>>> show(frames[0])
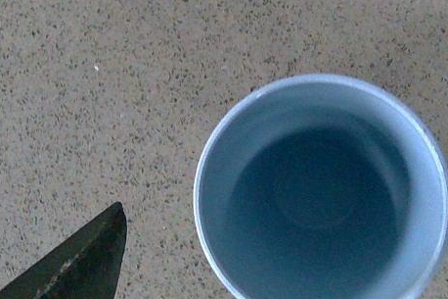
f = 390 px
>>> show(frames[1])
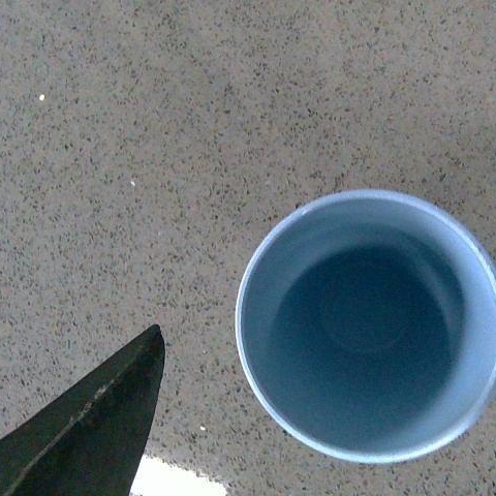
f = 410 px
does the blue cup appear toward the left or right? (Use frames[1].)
Right.

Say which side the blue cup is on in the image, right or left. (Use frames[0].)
Right.

